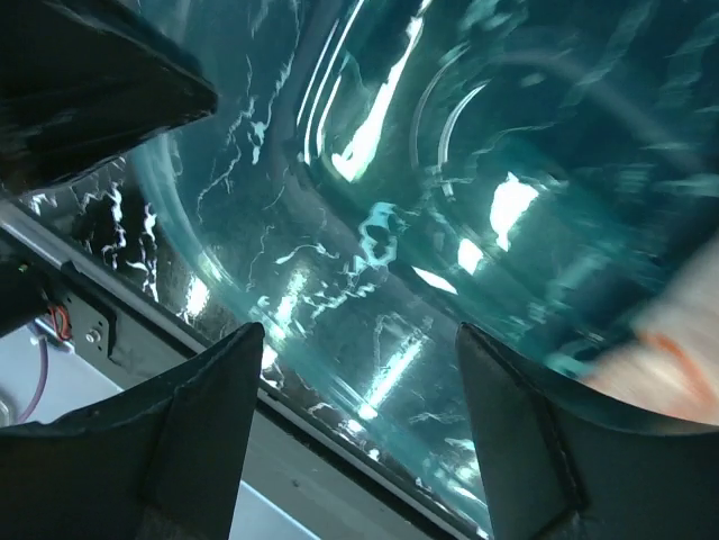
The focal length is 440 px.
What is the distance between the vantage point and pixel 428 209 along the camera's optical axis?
0.767 feet

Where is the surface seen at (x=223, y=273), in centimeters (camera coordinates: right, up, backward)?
(-10.5, 0.1, -32.7)

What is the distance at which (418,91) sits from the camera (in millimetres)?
208

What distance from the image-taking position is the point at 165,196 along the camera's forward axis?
1.025 ft

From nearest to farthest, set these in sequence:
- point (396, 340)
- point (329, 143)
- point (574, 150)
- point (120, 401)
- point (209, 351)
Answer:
point (120, 401) → point (209, 351) → point (574, 150) → point (329, 143) → point (396, 340)

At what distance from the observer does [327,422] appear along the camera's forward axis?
35.9 cm

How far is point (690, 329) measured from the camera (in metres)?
0.21

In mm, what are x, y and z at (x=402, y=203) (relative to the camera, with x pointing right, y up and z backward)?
(21, 39, -238)

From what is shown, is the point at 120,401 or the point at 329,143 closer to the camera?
the point at 120,401

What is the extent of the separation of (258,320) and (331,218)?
115 millimetres

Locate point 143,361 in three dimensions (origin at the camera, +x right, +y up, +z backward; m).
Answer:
(-0.218, -0.086, -0.433)

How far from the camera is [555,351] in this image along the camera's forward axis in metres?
0.24

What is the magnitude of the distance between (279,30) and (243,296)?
182 mm

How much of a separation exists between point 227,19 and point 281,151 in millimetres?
72

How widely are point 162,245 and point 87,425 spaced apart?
11.91 inches

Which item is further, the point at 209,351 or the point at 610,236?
the point at 610,236

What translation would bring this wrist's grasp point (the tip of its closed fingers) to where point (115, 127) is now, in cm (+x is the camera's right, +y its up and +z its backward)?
(-8.8, 7.2, -0.8)

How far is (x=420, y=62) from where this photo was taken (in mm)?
201

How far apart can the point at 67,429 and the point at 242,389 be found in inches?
2.44

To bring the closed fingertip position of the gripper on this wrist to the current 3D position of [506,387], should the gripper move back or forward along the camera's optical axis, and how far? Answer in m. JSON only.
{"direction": "back", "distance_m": 0.051}

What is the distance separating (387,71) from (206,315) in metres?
0.24

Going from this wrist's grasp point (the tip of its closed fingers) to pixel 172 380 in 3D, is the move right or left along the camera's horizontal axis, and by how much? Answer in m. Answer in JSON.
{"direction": "left", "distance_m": 0.039}

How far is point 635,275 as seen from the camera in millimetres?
206

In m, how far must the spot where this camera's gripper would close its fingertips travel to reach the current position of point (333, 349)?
0.17

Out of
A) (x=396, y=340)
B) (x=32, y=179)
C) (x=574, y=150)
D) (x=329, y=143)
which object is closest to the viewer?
(x=32, y=179)

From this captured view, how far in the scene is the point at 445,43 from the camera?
0.634ft
